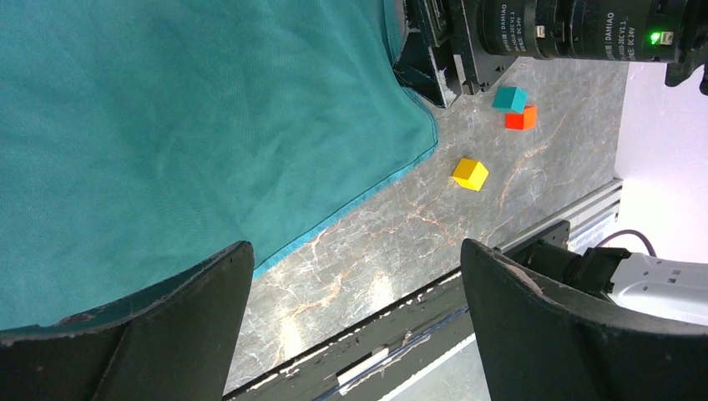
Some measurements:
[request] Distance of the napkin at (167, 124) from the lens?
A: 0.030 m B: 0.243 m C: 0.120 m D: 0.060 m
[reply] B
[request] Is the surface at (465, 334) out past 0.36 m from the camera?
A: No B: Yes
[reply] B
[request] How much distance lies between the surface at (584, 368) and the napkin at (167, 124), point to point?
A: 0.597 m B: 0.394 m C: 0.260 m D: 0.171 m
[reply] C
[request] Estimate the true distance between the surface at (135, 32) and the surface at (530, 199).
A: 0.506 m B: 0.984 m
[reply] A
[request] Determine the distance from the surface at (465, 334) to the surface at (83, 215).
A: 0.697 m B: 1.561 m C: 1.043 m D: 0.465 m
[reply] D
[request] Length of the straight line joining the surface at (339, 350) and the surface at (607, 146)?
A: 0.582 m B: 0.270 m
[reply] A
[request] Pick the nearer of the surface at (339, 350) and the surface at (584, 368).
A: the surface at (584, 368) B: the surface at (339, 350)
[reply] A
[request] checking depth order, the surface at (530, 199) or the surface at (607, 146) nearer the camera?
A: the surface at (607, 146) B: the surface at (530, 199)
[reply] B
